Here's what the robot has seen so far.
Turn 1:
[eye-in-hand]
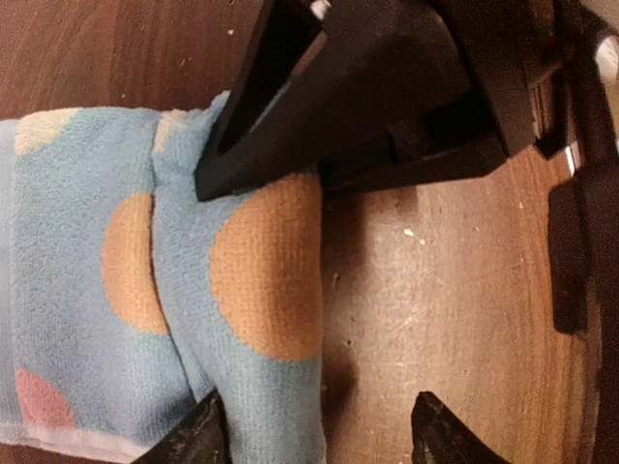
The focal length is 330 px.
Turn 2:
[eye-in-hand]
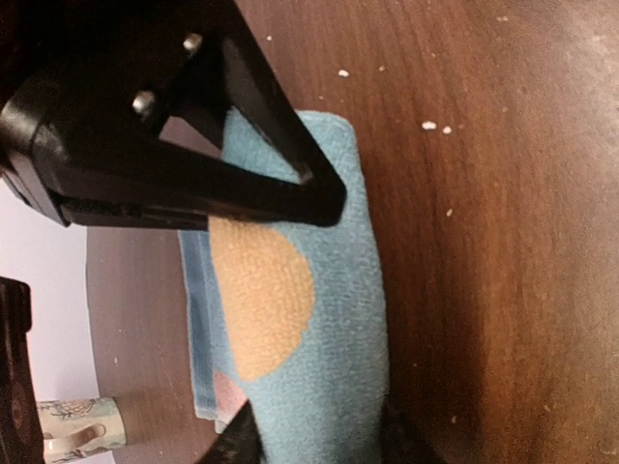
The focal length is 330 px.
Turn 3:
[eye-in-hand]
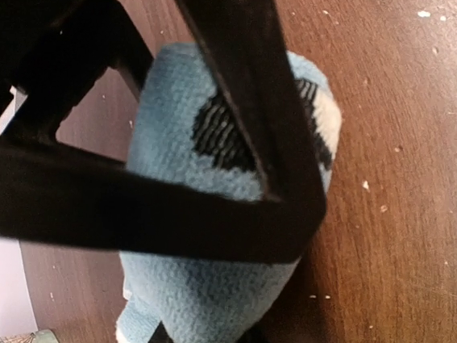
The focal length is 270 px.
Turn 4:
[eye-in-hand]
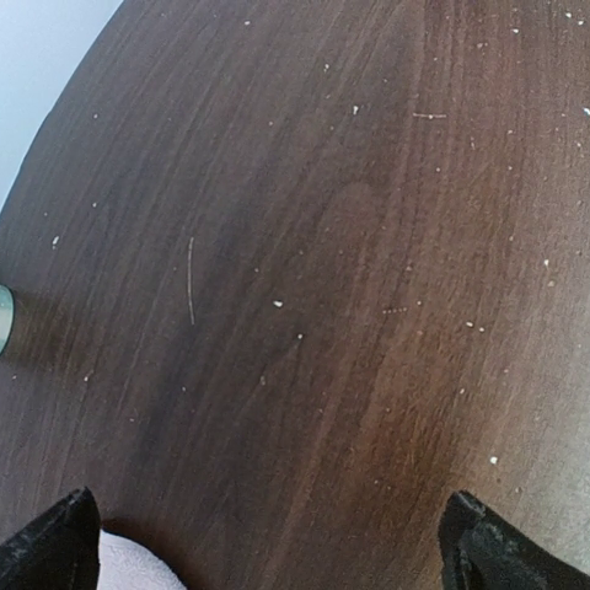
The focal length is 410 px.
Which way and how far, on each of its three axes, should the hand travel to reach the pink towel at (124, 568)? The move is 80 mm left, 125 mm down and 50 mm forward.
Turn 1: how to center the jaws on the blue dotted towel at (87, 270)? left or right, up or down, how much Just 77 mm left and 41 mm up.
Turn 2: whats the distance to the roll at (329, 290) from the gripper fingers 41 mm in a straight line.
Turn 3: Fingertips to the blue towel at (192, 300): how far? That's about 39 mm.
